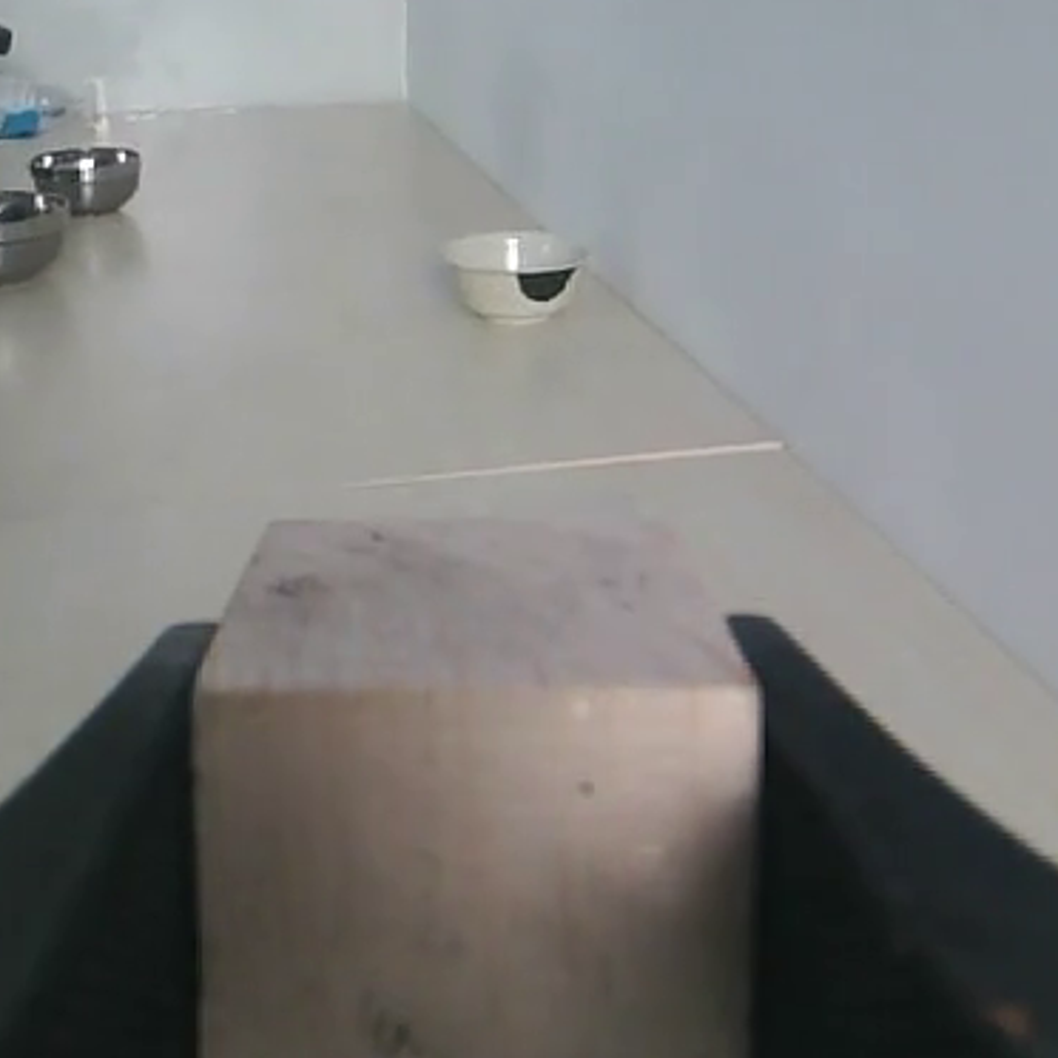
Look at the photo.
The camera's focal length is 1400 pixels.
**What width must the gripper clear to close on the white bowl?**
roughly 9.6 centimeters

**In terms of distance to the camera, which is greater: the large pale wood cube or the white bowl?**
the white bowl

